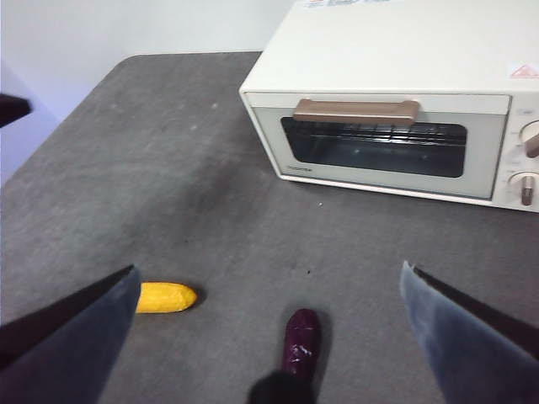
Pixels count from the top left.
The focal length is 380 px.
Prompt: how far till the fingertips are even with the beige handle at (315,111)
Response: Approx. 31.0 centimeters.

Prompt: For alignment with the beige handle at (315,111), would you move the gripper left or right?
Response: Right.

